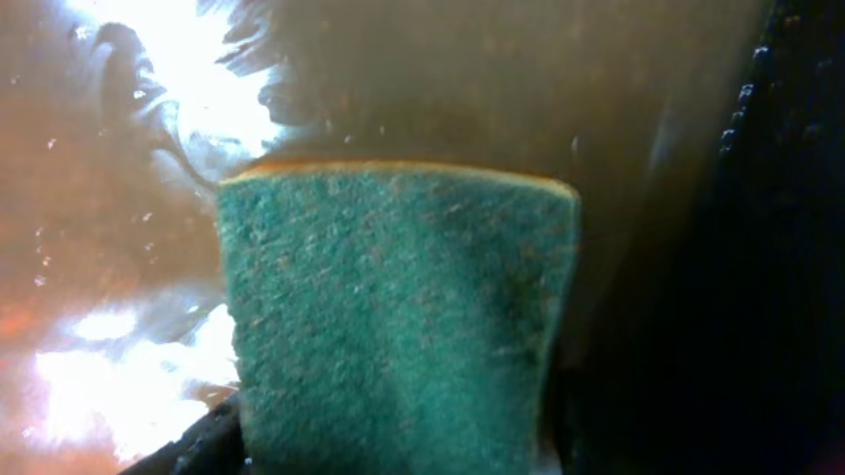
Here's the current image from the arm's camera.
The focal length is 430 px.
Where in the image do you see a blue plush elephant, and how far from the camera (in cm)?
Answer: I don't see any blue plush elephant in this image.
